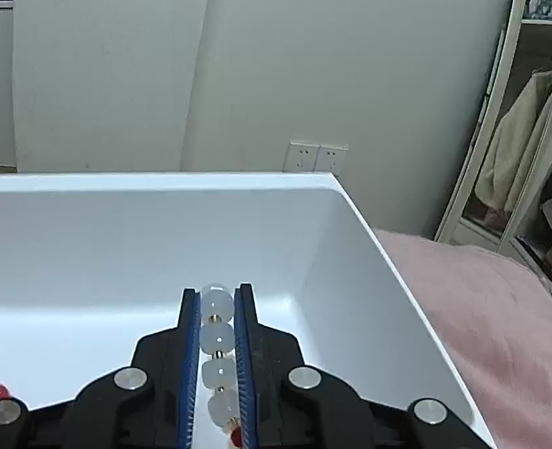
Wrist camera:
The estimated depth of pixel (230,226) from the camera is 23.5 centimeters.
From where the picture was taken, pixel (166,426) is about 7.1 centimeters away.
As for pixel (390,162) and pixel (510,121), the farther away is pixel (510,121).
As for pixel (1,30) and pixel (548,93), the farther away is pixel (548,93).
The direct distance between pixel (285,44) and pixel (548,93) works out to 132.9 centimeters.
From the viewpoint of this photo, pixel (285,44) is 86.4 centimeters away.
